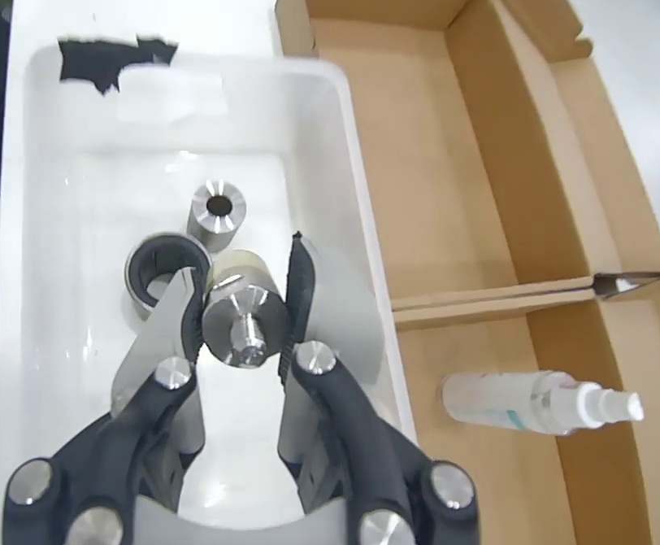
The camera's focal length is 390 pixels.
The distance from the white tray near (351, 167) to the surface at (84, 136) is 0.199 m.
The distance from the surface at (427, 16) to the surface at (530, 390) is 0.391 m.
The distance from the surface at (589, 285) to the surface at (118, 473) is 0.380 m.
The distance from the surface at (566, 134) to the surface at (284, 469) is 0.498 m.
From the camera, the surface at (427, 16) is more distant than the white tray near (351, 167) by 0.183 m.
Checking the surface at (118, 473) against the surface at (284, 469), the farther from the camera turns out to be the surface at (284, 469).
The surface at (530, 390) is at a depth of 0.269 m.
In this photo, of the surface at (566, 134) and the surface at (589, 285), the one closer to the camera is the surface at (589, 285).
